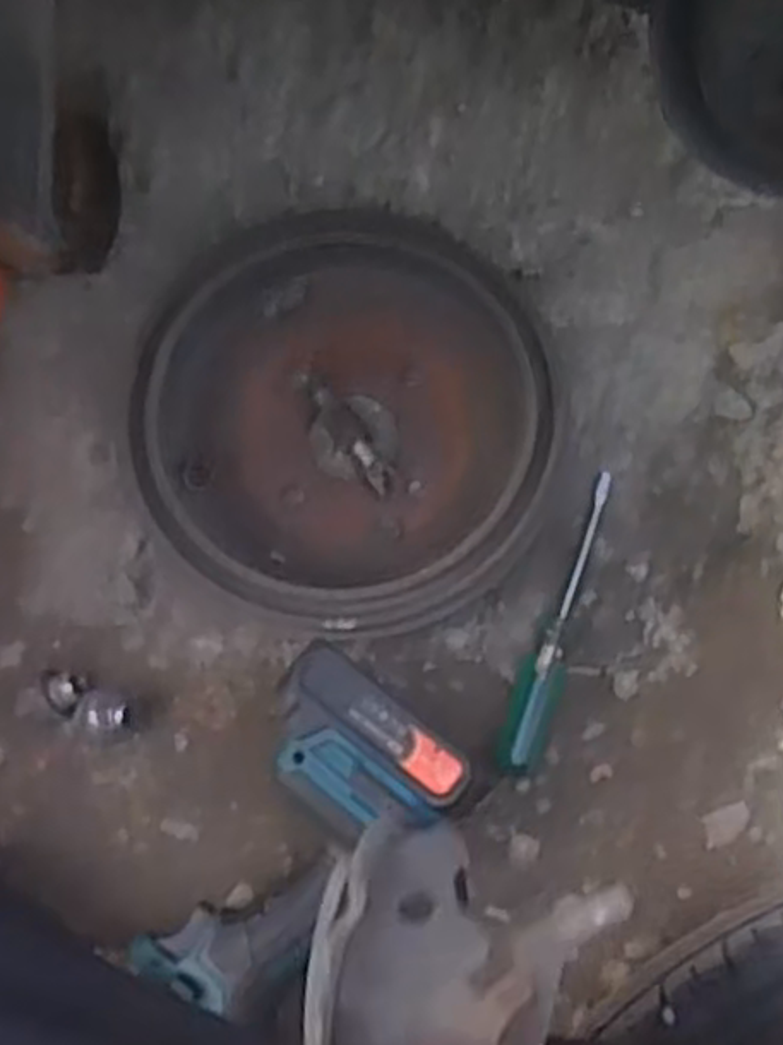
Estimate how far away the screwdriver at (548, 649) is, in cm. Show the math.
Edges: (596, 476), (517, 776)
Actual size parallel to the image plane ≈ 17.4 cm
Size in pixels = √((596 - 517)² + (776 - 476)²) = 310 px
Focal length ≈ 1180 px
Depth = focal length × actual size / size in pixels = 1180 × 17.4 / 310 = 66.2 cm
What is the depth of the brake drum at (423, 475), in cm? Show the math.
Edges: (129, 421), (559, 421)
Actual size parallel to the image plane ≈ 24.2 cm
Size in pixels = 559 - 129 = 430 px
Depth = focal length × actual size / size in pixels = 1180 × 24.2 / 430 = 66.4 cm
